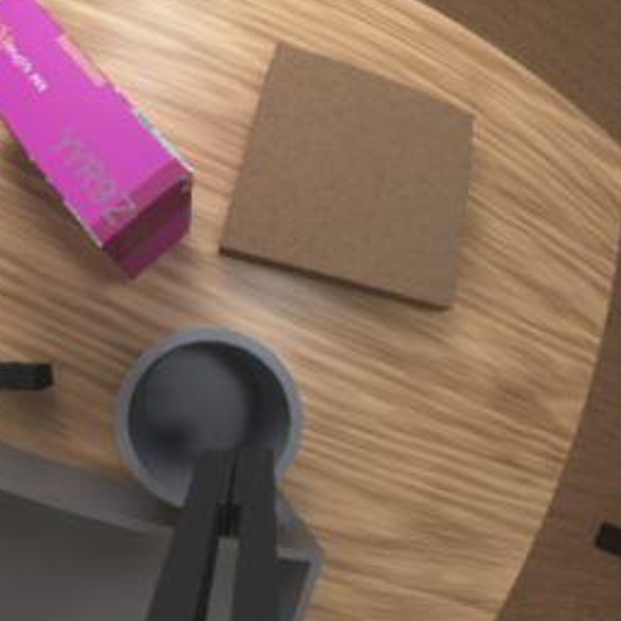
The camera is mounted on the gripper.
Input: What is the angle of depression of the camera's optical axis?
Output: 75°
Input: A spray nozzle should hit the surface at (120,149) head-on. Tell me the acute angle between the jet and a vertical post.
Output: 0°
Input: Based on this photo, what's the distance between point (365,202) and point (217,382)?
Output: 12 cm
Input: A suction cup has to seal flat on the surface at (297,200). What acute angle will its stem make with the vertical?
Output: 0°
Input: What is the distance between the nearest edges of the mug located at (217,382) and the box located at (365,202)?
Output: 4 cm
